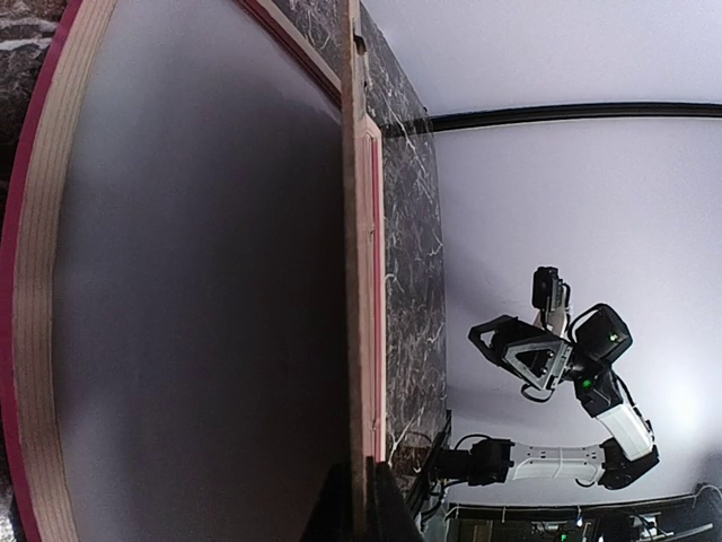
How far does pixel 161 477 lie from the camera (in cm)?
14.3

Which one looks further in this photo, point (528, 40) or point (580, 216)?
point (580, 216)

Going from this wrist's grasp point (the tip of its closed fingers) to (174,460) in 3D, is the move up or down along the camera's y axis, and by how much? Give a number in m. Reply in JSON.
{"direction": "down", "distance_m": 0.033}

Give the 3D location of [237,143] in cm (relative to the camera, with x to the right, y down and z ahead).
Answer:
(-6.6, -7.5, 21.1)

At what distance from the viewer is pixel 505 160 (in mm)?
877

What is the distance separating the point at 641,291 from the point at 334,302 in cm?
81.4

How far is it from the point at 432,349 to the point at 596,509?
2.165 ft

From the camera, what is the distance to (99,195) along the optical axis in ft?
0.419

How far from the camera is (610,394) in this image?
459mm

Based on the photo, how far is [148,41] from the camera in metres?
0.142

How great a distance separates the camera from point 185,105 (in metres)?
0.171

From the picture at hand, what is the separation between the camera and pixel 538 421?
811mm

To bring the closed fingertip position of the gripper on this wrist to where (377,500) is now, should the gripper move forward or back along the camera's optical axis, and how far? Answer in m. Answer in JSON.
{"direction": "back", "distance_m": 0.022}

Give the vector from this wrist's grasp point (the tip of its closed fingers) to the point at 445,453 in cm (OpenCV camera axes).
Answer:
(18.3, 30.4, 60.3)

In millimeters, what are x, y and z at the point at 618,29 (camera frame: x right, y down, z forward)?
(469, -424, 471)

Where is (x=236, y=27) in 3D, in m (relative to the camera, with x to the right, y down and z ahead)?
(-0.072, -0.154, 0.203)

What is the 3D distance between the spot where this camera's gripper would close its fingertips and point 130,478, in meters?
0.105

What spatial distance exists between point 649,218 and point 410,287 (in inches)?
26.54

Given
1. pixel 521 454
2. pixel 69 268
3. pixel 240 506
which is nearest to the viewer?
pixel 69 268

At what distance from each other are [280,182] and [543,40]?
0.607 meters

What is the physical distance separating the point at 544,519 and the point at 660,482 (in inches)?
12.97

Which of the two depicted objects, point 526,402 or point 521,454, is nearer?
point 521,454

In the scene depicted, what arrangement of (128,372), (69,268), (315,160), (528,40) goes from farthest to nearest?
1. (528,40)
2. (315,160)
3. (128,372)
4. (69,268)

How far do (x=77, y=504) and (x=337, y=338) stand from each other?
0.246 meters

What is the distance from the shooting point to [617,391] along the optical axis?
0.466 metres

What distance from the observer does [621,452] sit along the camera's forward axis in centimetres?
54.5
